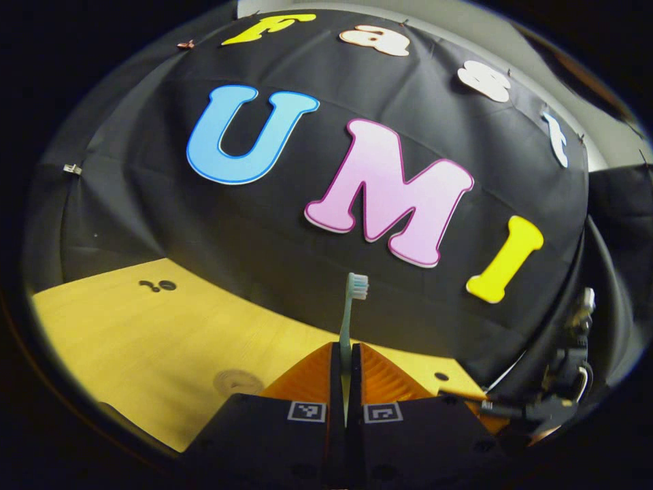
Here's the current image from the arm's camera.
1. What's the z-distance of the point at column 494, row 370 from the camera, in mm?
~595 millimetres
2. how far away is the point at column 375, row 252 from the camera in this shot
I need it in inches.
~20.0 inches
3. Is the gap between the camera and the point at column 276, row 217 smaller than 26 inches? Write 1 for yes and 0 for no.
1
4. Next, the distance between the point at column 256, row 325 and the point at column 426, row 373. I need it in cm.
~51.6 centimetres
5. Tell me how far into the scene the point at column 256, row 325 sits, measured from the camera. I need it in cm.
~50.9 centimetres
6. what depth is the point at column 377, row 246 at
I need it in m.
~0.503 metres
